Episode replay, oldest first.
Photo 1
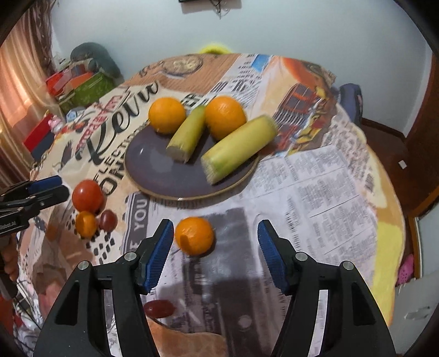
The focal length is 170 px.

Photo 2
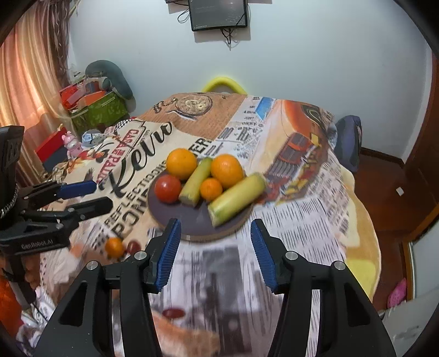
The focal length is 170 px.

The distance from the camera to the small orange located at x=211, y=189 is 0.27 meters.
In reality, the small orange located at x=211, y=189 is 0.04 meters wide.
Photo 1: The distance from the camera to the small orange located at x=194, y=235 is 0.14 meters.
